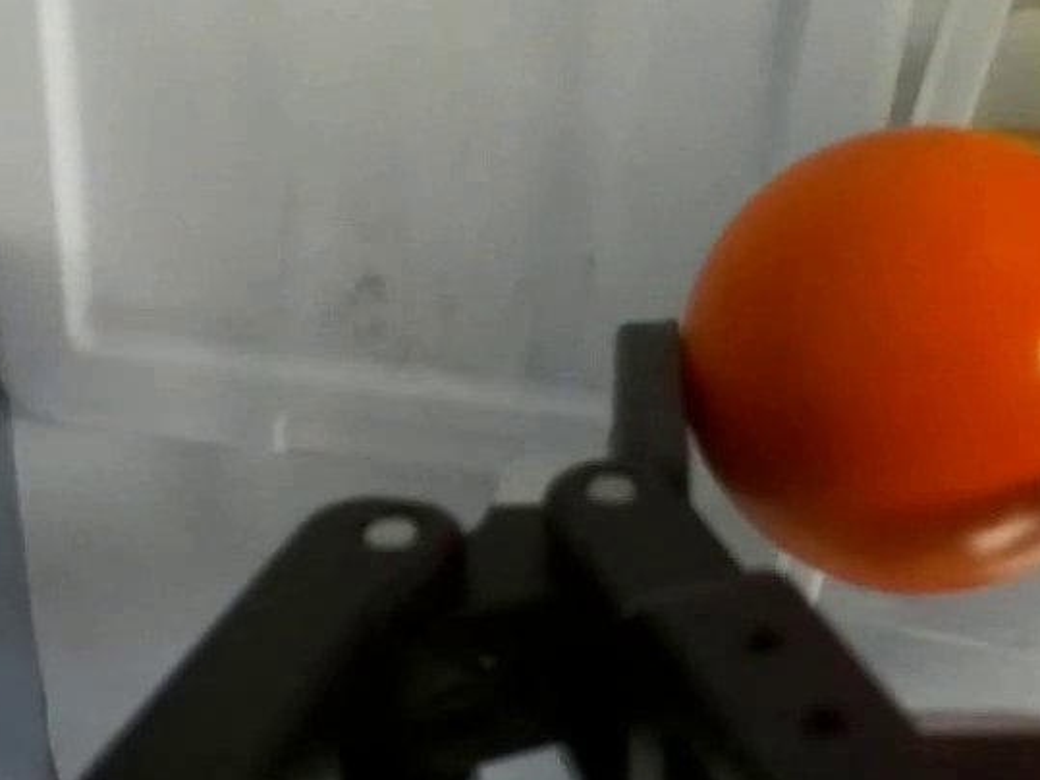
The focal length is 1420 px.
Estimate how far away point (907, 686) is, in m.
0.379
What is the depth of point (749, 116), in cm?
31.6
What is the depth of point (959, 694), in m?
0.379
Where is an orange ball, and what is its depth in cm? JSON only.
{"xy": [929, 354], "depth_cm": 13.9}
